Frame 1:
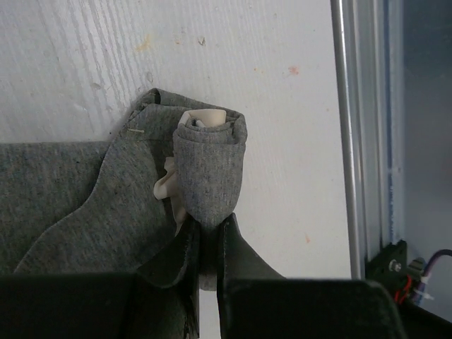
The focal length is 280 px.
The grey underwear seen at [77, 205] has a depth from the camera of 117 mm.
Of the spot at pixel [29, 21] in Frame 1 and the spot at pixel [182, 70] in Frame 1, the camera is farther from the spot at pixel [182, 70] in Frame 1.
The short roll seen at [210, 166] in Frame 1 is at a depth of 114 mm.
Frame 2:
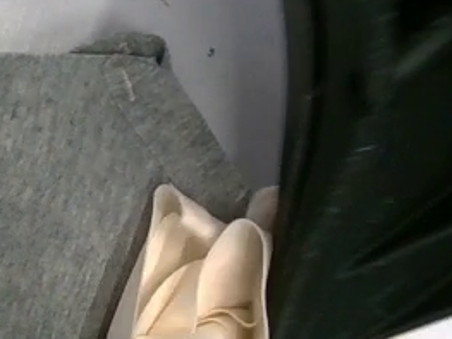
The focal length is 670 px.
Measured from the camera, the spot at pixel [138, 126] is 154 mm away.
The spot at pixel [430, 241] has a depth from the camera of 142 mm.
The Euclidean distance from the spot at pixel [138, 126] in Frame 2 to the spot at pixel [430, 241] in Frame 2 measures 68 mm.
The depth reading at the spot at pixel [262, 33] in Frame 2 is 188 mm.
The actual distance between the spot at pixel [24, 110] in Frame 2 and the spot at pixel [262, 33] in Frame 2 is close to 76 mm.
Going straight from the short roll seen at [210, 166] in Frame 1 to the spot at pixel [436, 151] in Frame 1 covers 352 mm.
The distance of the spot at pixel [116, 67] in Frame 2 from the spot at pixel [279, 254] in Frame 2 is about 55 mm.
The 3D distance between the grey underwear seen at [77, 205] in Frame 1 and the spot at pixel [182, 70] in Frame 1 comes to 81 mm.
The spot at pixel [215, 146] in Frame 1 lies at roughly 112 mm from the camera.
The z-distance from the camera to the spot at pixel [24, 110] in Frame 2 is 138 mm.
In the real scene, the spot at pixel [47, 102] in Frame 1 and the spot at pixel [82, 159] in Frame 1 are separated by 26 mm, point to point.
